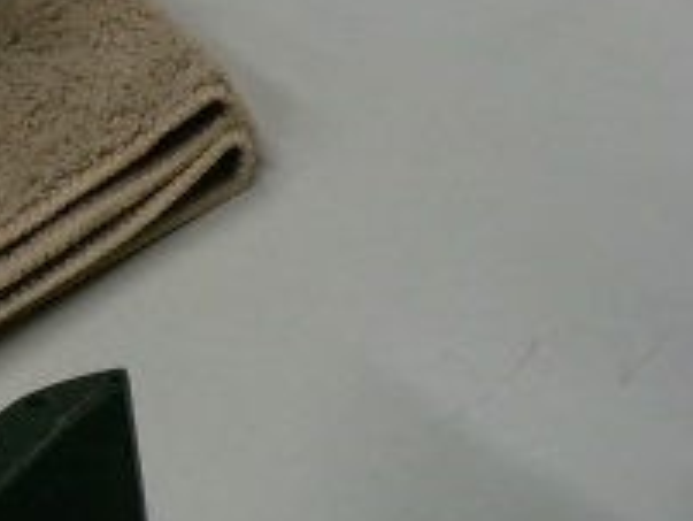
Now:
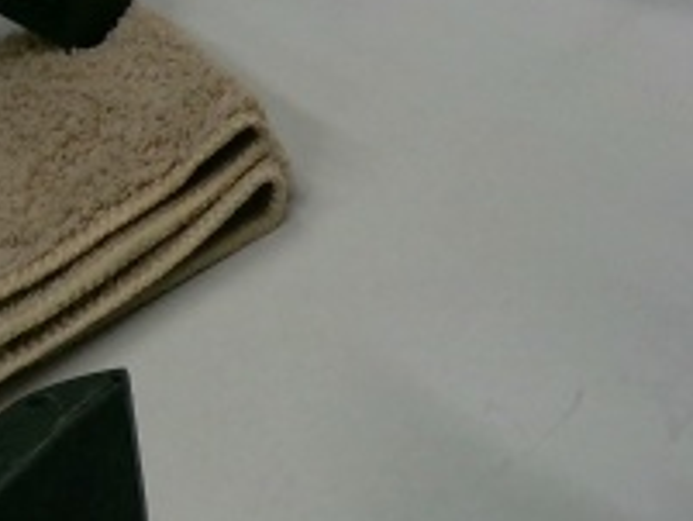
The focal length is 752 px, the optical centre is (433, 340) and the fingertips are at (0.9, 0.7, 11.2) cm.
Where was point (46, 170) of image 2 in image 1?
[12, 139]
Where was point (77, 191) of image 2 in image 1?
[41, 160]
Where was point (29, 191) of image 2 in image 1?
out of view
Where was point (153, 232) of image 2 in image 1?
[118, 201]
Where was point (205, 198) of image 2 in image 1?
[170, 168]
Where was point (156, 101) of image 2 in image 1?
[124, 70]
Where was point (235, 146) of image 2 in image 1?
[200, 118]
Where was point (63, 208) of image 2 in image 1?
[27, 177]
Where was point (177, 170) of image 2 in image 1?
[140, 139]
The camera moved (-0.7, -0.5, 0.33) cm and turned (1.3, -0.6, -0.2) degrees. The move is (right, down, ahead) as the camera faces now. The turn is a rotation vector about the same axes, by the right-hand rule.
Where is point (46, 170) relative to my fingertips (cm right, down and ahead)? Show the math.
Match in image 1: (12, 139)
Lens distortion: small
Corrected for the turn = (12, 139) rotated by (-1.3, 0.6, 0.2) degrees = (25, 157)
Disparity in x = 25 - 46 = -21 px
Pixels from centre = 25 - 433 = -408 px
Depth = (focal length * move right - pixels from centre * move ahead) / disparity = (752 * (-0.7) - (-408) * 0.33) / (-21) = (-526.4 - (-134.64)) / (-21) = -391.76 / (-21) = 18.7 cm
Right of the camera = (x - centre x) * depth / focal length = (46 - 433) * 18.7 / 752 = -9.6 cm
Down from the camera = (y - centre y) * depth / focal length = (170 - 340) * 18.7 / 752 = -4.2 cm
From the fingertips = (right, down, depth) - fingertips = (-9.6, -4.2, 18.7) - (0.9, 0.7, 11.2) = (-10.5, -4.9, 7.5) cm
Between the fingers? no
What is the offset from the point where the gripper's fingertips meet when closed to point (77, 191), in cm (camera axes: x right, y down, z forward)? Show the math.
Match in image 1: (41, 160)
Lens distortion: small
Corrected for the turn = (41, 160) rotated by (-1.3, 0.6, 0.2) degrees = (54, 178)
Disparity in x = 54 - 77 = -23 px
Pixels from centre = 54 - 433 = -379 px
Depth = (focal length * move right - pixels from centre * move ahead) / disparity = (752 * (-0.7) - (-379) * 0.33) / (-23) = (-526.4 - (-125.07)) / (-23) = -401.33 / (-23) = 17.4 cm
Right of the camera = (x - centre x) * depth / focal length = (77 - 433) * 17.4 / 752 = -8.2 cm
Down from the camera = (y - centre y) * depth / focal length = (191 - 340) * 17.4 / 752 = -3.4 cm
From the fingertips = (right, down, depth) - fingertips = (-8.2, -3.4, 17.4) - (0.9, 0.7, 11.2) = (-9.1, -4.1, 6.2) cm
Between the fingers? no
